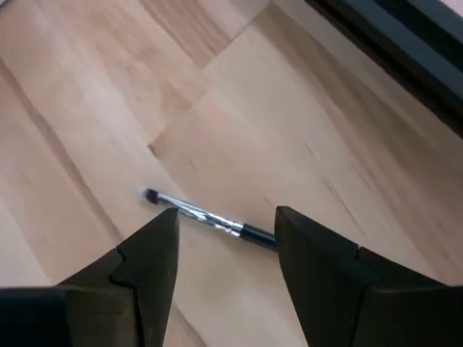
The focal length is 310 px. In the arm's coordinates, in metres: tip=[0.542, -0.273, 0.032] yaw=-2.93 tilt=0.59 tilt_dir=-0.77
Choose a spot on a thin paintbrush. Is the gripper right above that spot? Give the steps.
Thin paintbrush: pixel (207, 219)
Going straight down, the gripper lands at: (251, 224)
Error right in the picture ≈ -0.020 m
Error up in the picture ≈ 0.002 m
Picture right, in the arm's axes = (cos(yaw), sin(yaw)) = (cos(-2.93), sin(-2.93)) = (-0.978, -0.210)
Picture up, in the arm's axes = (-sin(yaw), cos(yaw)) = (0.210, -0.978)
Move = error right · picture right + error up · picture up = -0.020 · (-0.978, -0.210) + 0.002 · (0.210, -0.978) = (0.020, 0.002) m
Goal = tip + move = (0.542, -0.273) + (0.020, 0.002) = (0.562, -0.271) m
Distance to move = √(0.020² + 0.002²) = 0.02010 m
Lined up (within 0.02 m)? 0.02010 ≥ 0.02, so no
